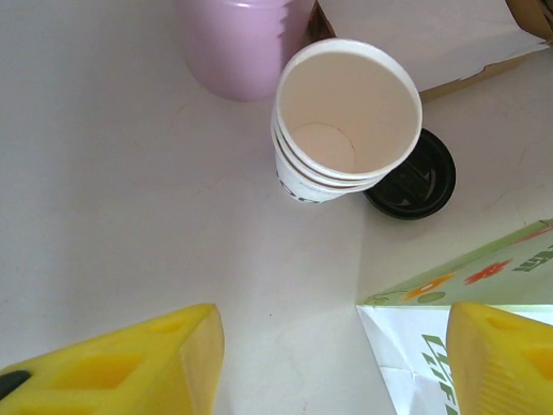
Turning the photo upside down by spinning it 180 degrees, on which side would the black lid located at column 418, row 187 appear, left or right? Left.
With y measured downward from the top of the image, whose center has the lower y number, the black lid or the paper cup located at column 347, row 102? The paper cup.
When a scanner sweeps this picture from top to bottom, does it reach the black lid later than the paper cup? Yes.
